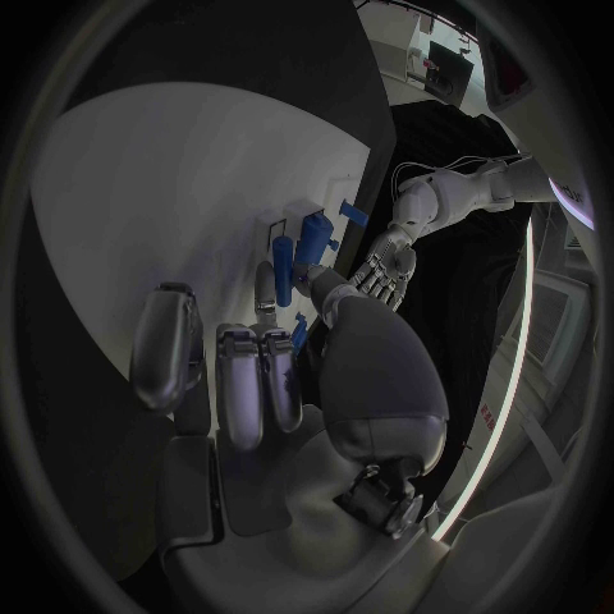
depth from camera for the spot at (270, 207)
[cm]
13.3 centimeters
Report the depth value at the spot at (416, 140). [cm]
81.3 centimeters
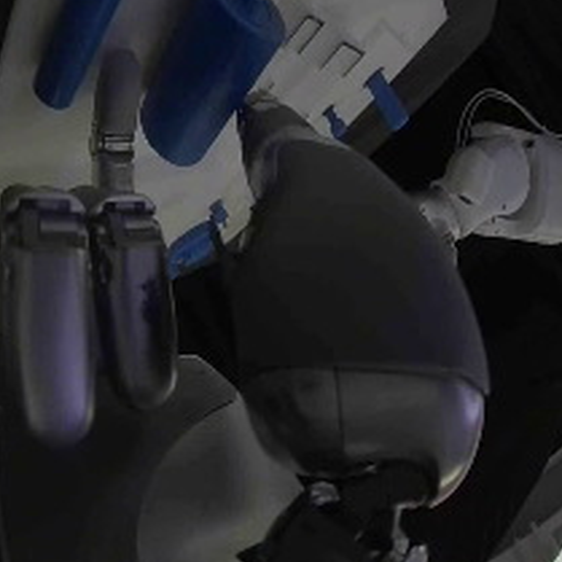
depth from camera for the spot at (294, 6)
[cm]
15.1 centimeters
Report the depth value at the spot at (106, 47). [cm]
9.9 centimeters
